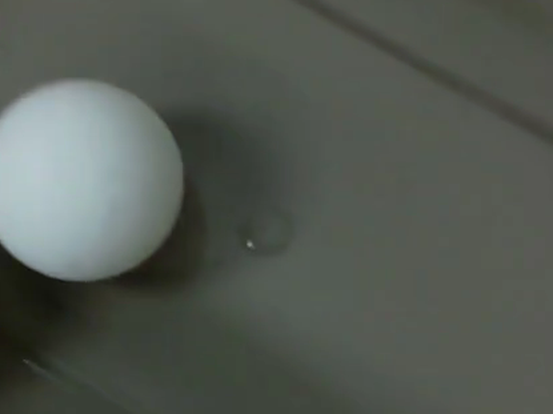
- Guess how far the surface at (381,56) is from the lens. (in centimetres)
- It's 27.2 centimetres away.
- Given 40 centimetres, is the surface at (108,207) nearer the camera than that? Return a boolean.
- True
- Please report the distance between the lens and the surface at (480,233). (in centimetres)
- About 25.8 centimetres from the camera.
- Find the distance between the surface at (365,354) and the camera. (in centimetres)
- Approximately 25.1 centimetres.
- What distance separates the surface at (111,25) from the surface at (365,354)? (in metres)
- Best guess: 0.095 metres.
